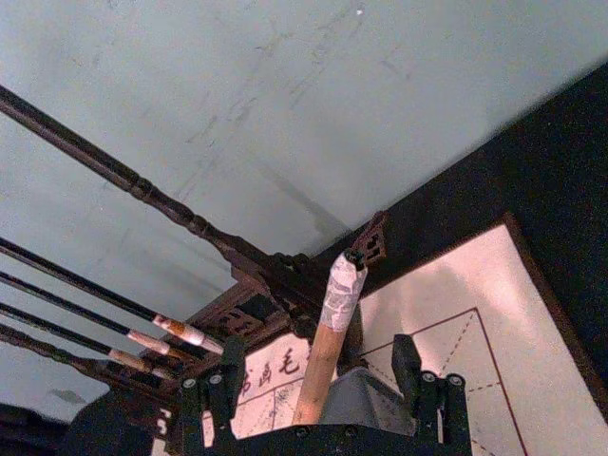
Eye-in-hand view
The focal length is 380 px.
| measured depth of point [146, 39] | 28 centimeters |
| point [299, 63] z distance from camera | 29 centimeters |
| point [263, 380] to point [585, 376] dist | 27 centimeters |
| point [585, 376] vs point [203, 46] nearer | point [585, 376] |
